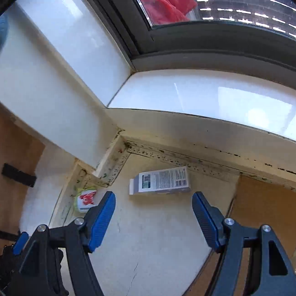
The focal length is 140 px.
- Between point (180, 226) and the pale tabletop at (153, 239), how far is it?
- approximately 5.5 centimetres
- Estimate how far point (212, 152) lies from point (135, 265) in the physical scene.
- approximately 25.0 centimetres
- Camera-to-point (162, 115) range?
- approximately 20.0 centimetres
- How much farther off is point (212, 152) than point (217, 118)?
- approximately 5.5 centimetres
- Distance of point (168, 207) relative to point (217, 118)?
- approximately 16.9 centimetres
